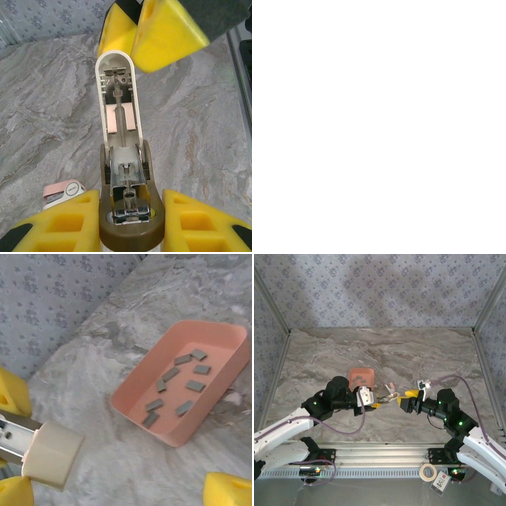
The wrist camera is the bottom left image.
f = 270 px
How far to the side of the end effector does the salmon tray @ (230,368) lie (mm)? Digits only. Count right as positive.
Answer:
143
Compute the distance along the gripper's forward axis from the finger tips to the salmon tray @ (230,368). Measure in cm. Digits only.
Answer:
23.6
